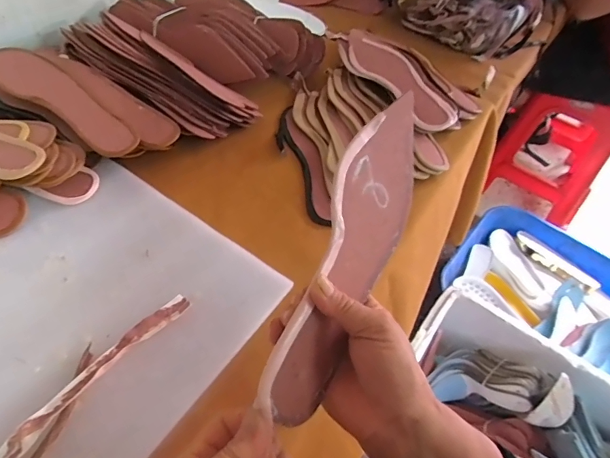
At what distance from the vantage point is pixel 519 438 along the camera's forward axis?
86.7cm

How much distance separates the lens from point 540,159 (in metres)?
1.765

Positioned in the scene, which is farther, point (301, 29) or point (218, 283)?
point (301, 29)

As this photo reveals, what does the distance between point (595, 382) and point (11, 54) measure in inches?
45.35

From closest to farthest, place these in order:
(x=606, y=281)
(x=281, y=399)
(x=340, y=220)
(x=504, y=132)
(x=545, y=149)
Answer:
(x=281, y=399)
(x=340, y=220)
(x=606, y=281)
(x=504, y=132)
(x=545, y=149)

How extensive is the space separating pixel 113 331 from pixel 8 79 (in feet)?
1.164

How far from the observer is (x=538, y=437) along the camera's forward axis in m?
0.870

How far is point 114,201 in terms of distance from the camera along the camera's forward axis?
0.451 meters

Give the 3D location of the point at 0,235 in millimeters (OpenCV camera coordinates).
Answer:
(-309, 7, 407)

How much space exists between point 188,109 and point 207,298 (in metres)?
0.264

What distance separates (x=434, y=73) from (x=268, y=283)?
498 mm

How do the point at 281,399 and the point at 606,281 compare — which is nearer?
the point at 281,399

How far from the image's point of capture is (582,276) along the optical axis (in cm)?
122.7

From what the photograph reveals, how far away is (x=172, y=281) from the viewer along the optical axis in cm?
40.3

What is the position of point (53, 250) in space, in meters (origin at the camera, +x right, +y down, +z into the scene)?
(-0.254, 0.021, 0.407)

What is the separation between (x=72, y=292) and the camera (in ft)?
1.258

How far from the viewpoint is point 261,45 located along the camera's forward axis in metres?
0.609

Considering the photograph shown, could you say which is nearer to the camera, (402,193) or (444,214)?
(402,193)

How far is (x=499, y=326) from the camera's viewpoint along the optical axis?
930 mm

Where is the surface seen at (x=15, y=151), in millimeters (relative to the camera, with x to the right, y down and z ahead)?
(-303, -81, 416)

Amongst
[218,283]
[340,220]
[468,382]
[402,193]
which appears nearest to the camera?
[340,220]

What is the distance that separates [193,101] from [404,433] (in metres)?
0.451

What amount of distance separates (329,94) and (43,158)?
0.389m
